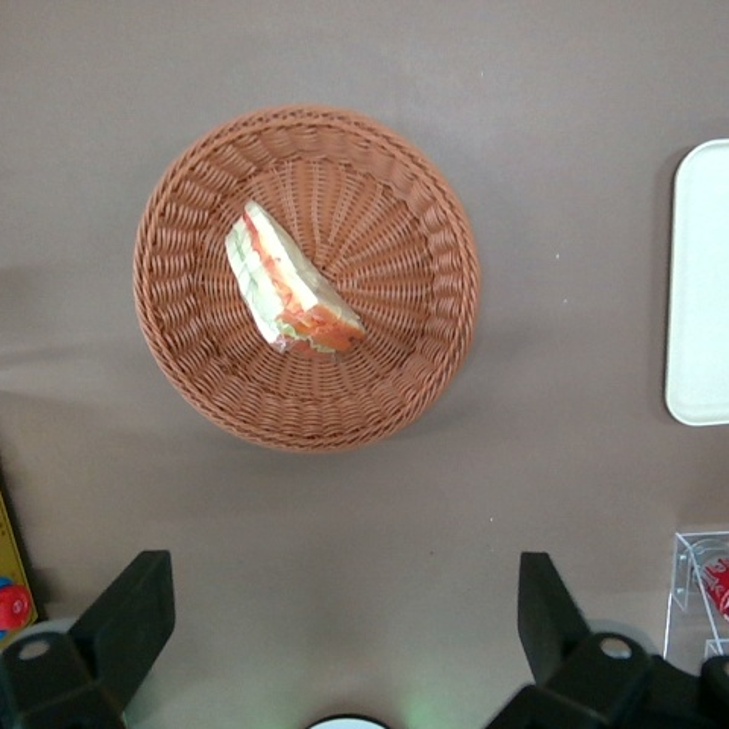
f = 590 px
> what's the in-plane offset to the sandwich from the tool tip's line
66 mm to the left; 72 mm up
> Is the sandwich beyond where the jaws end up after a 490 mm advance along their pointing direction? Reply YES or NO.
NO
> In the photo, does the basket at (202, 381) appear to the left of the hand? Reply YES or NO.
YES
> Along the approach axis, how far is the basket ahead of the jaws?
370 mm
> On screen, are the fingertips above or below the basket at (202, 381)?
below
